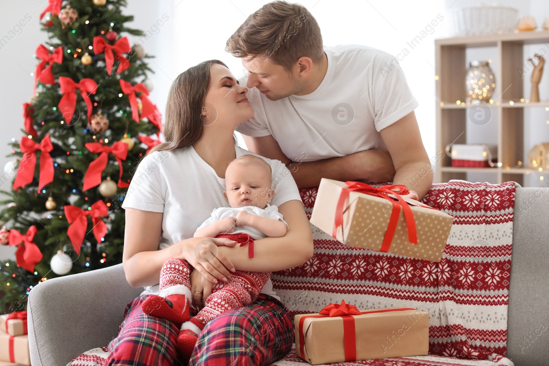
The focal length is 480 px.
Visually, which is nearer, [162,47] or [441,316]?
[441,316]

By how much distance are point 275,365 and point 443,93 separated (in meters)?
2.93

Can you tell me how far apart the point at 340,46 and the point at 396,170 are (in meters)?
0.55

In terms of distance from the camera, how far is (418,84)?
3693mm

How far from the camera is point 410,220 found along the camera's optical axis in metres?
1.23

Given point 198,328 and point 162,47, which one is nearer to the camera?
point 198,328

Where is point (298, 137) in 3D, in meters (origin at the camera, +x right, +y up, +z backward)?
(0.09, 0.18, -1.88)

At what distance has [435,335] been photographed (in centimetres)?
158

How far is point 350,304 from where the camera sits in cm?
171

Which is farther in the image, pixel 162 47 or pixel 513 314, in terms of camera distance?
pixel 162 47

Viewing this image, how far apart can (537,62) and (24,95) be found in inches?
148

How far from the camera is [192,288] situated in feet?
4.77

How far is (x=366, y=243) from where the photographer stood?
49.4 inches

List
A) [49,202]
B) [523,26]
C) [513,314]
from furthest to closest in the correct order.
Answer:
[523,26]
[49,202]
[513,314]

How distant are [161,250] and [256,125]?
0.67 m

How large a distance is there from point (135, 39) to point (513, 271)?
3400mm

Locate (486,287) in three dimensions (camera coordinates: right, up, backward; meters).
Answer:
(0.68, -0.34, -1.55)

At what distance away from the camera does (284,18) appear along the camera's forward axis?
173 centimetres

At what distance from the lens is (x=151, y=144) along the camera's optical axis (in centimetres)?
268

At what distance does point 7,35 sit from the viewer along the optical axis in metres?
3.48

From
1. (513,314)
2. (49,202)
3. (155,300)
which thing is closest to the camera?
(155,300)

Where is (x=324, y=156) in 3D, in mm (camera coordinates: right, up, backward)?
(197, 105, -1896)

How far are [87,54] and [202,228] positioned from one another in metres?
1.46
